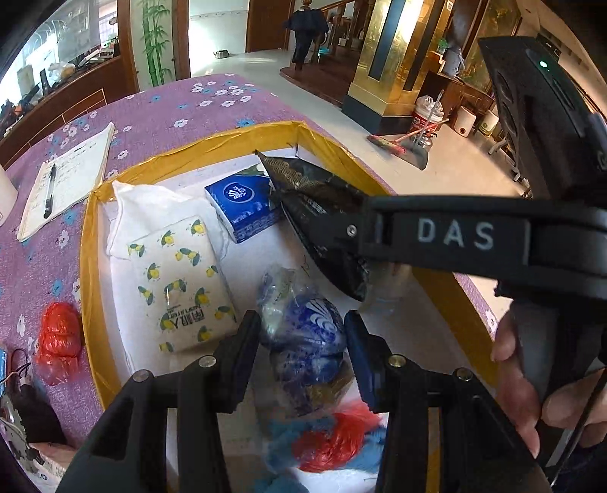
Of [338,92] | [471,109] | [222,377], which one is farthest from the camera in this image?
[471,109]

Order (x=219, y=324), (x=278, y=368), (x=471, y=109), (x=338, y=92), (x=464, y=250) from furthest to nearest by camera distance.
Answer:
(x=471, y=109) → (x=338, y=92) → (x=219, y=324) → (x=278, y=368) → (x=464, y=250)

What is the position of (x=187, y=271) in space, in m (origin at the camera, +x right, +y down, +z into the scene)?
(-0.064, 0.009, 0.119)

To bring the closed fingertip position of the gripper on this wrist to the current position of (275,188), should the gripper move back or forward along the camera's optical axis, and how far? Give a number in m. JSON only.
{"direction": "forward", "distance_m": 0.027}

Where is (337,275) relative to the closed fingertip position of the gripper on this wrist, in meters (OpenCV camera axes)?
(0.020, -0.023, 0.005)

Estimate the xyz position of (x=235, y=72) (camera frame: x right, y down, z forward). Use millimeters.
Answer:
(-905, -2469, 2324)

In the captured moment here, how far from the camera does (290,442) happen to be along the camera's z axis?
3.64 inches

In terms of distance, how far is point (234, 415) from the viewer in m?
0.10

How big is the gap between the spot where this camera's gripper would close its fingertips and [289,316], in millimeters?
33

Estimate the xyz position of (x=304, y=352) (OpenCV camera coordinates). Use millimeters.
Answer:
(1, 41, 94)

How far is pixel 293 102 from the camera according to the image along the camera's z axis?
1.86 metres

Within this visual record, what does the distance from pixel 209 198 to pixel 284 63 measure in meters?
3.89

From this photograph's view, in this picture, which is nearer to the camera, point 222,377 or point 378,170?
point 222,377

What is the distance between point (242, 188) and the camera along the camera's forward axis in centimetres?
17.2

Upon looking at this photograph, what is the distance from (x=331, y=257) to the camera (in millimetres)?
134

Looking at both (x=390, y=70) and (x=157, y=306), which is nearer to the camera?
(x=157, y=306)

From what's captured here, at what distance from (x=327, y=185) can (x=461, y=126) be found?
11.510 feet

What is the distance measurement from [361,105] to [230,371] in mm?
2150

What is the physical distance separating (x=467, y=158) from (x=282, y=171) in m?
2.86

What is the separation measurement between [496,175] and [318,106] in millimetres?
2307

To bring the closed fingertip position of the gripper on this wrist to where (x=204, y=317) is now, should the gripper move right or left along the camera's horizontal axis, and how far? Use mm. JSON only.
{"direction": "left", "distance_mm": 54}

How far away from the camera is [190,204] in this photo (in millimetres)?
159

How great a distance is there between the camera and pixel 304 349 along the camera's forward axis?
94 millimetres

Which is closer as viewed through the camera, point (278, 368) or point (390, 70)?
point (278, 368)

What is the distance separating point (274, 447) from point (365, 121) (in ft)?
6.99

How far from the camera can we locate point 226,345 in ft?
0.28

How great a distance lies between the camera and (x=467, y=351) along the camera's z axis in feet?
0.45
